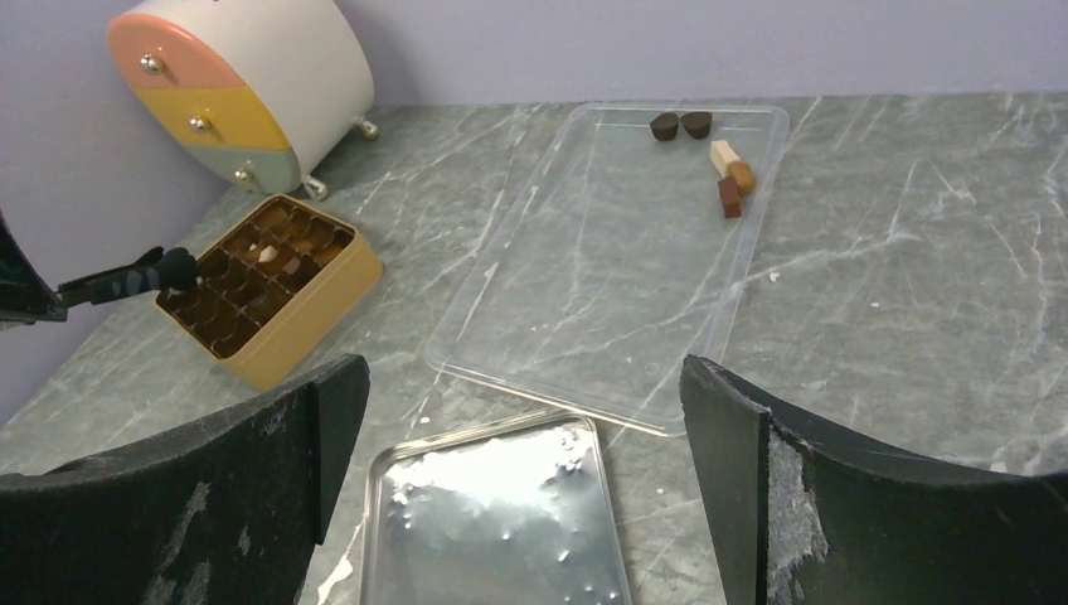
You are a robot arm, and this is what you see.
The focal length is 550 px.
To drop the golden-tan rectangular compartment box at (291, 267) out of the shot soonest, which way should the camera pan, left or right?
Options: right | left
right
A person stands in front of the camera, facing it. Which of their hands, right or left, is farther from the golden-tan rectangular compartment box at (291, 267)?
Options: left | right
left
